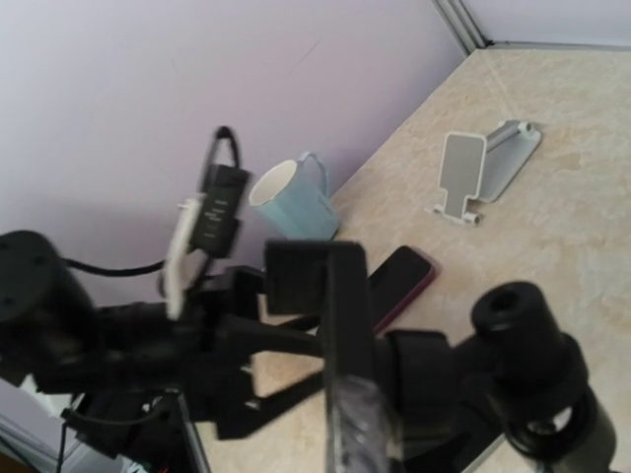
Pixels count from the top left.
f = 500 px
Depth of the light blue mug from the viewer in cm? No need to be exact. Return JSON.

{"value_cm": 63}

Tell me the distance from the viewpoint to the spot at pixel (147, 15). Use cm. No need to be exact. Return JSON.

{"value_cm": 64}

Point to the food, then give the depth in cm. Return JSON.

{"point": null, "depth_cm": null}

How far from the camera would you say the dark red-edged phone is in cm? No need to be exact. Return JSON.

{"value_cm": 53}

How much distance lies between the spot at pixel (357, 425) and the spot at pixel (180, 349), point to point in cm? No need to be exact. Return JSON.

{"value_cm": 20}

